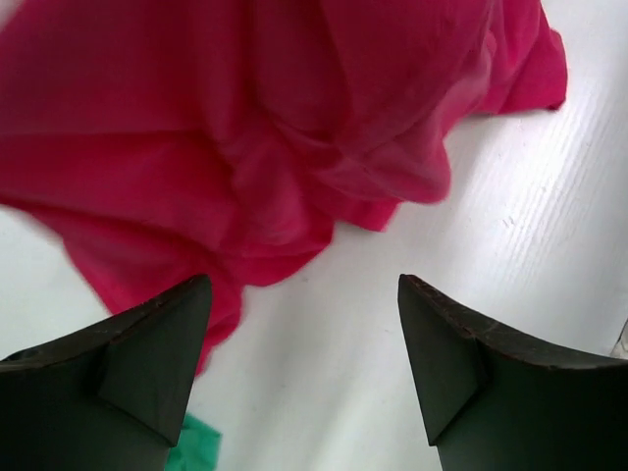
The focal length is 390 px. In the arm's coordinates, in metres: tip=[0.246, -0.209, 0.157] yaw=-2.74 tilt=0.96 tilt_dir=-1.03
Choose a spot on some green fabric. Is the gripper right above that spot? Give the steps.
Green fabric: at (194, 453)
Going straight down, the gripper lands at: (345, 272)
Offset right in the image: about -0.118 m
Offset up in the image: about -0.140 m
Image right, in the arm's axes = (cos(yaw), sin(yaw)) = (cos(-2.74), sin(-2.74)) = (-0.920, -0.391)
Image up, in the arm's axes = (-sin(yaw), cos(yaw)) = (0.391, -0.920)
Move = offset right * image right + offset up * image up = -0.118 * (-0.920, -0.391) + (-0.140) * (0.391, -0.920) = (0.054, 0.175) m
Goal = tip + move = (0.246, -0.209) + (0.054, 0.175) = (0.300, -0.034) m
Distance to move = sqrt(0.054^2 + 0.175^2) = 0.183 m
Lined up (within 0.02 m)? 0.183 >= 0.02, so no
